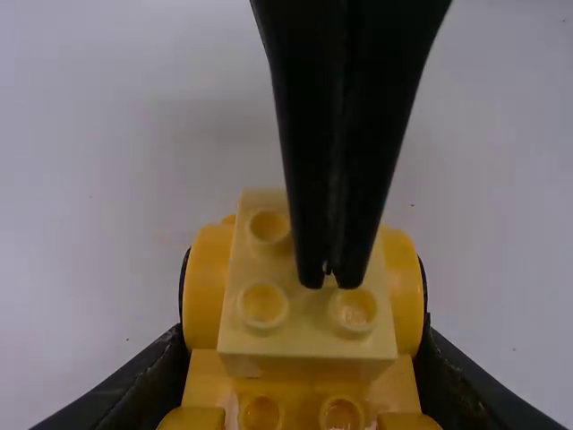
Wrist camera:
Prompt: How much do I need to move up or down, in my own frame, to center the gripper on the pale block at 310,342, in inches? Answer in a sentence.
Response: According to the wrist camera, the pale block at 310,342 sits relative to the claw's center line at 1.0 inches up.

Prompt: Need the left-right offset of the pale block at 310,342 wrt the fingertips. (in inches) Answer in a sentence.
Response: The left/right displacement of the pale block at 310,342 relative to the tool tip is 0.1 inches right.

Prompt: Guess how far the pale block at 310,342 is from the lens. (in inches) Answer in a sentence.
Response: From the viewpoint of this photo, the pale block at 310,342 is 2.5 inches away.

